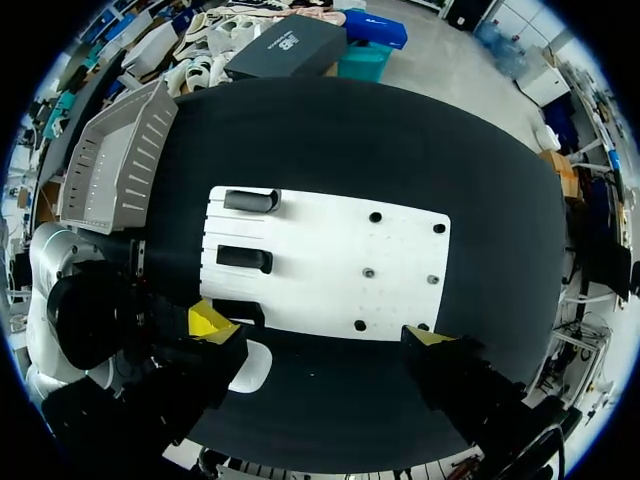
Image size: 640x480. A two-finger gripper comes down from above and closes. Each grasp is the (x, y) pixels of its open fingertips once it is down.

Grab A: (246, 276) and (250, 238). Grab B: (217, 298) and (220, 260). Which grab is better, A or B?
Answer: A

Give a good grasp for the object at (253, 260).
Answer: [[248, 276], [252, 238]]

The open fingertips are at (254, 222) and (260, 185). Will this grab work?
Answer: Yes

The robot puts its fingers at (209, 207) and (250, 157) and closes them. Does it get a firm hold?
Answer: No

